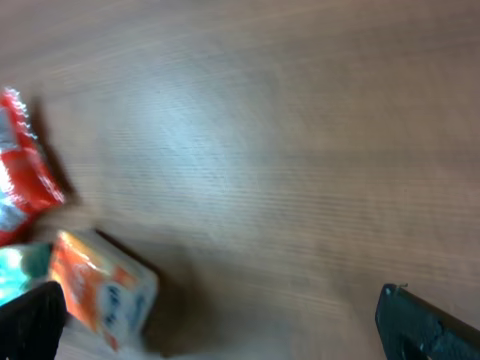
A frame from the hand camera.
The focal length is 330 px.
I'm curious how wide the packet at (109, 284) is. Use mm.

50

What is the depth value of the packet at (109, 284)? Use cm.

20.2

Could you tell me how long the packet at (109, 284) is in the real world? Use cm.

7.8

